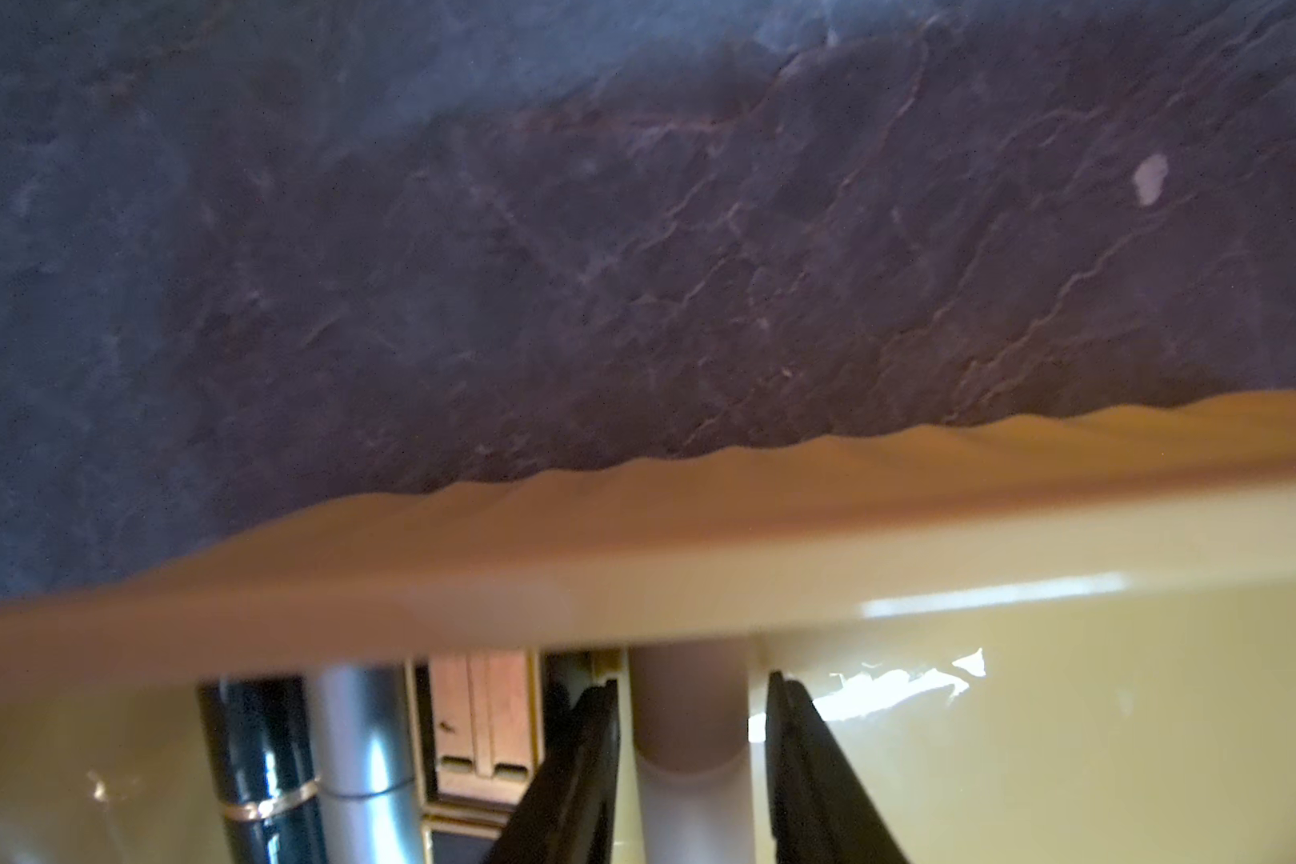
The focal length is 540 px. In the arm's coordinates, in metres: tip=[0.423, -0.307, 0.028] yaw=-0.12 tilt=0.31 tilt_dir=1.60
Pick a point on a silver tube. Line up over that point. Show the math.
Silver tube: pixel (363, 759)
Where the gripper would land: (693, 710)
Gap right in the picture ≈ -0.052 m
Gap up in the picture ≈ -0.001 m
Picture right, in the arm's axes = (cos(yaw), sin(yaw)) = (cos(-0.12), sin(-0.12)) = (0.993, -0.120)
Picture up, in the arm's axes = (-sin(yaw), cos(yaw)) = (0.120, 0.993)
Move = gap right * picture right + gap up * picture up = -0.052 * (0.993, -0.120) + (-0.001) * (0.120, 0.993) = (-0.052, 0.005) m
Target = tip + move = (0.423, -0.307) + (-0.052, 0.005) = (0.371, -0.302) m
Length of the move = sqrt((-0.052)^2 + 0.005^2) = 0.052 m
Lined up already (within 0.02 m)? 0.052 >= 0.02, so no
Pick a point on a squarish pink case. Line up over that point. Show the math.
Squarish pink case: pixel (483, 719)
Where the gripper would land: (693, 710)
Gap right in the picture ≈ -0.032 m
Gap up in the picture ≈ 0.007 m
Picture right, in the arm's axes = (cos(yaw), sin(yaw)) = (cos(-0.12), sin(-0.12)) = (0.993, -0.120)
Picture up, in the arm's axes = (-sin(yaw), cos(yaw)) = (0.120, 0.993)
Move = gap right * picture right + gap up * picture up = -0.032 * (0.993, -0.120) + 0.007 * (0.120, 0.993) = (-0.031, 0.011) m
Target = tip + move = (0.423, -0.307) + (-0.031, 0.011) = (0.392, -0.296) m
Length of the move = sqrt((-0.031)^2 + 0.011^2) = 0.033 m
Lined up already (within 0.02 m)? 0.033 >= 0.02, so no
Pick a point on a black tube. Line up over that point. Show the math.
Black tube: pixel (263, 759)
Where the gripper would land: (693, 710)
Gap right in the picture ≈ -0.071 m
Gap up in the picture ≈ -0.004 m
Picture right, in the arm's axes = (cos(yaw), sin(yaw)) = (cos(-0.12), sin(-0.12)) = (0.993, -0.120)
Picture up, in the arm's axes = (-sin(yaw), cos(yaw)) = (0.120, 0.993)
Move = gap right * picture right + gap up * picture up = -0.071 * (0.993, -0.120) + (-0.004) * (0.120, 0.993) = (-0.071, 0.005) m
Target = tip + move = (0.423, -0.307) + (-0.071, 0.005) = (0.352, -0.302) m
Length of the move = sqrt((-0.071)^2 + 0.005^2) = 0.071 m
Lined up already (within 0.02 m)? 0.071 >= 0.02, so no
